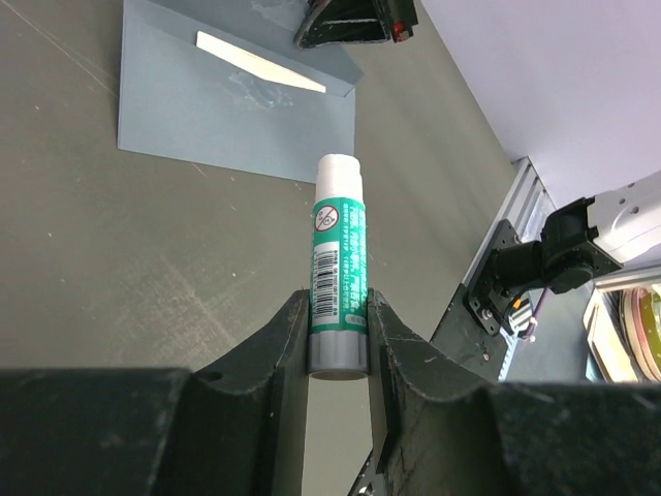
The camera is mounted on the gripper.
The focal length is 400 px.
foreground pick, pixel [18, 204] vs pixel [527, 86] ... Pixel [18, 204]
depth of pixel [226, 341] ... 0.286 m
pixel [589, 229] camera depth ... 0.429 m
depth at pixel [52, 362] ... 0.218 m
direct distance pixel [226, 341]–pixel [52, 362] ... 0.103 m
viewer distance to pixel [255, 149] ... 0.345 m
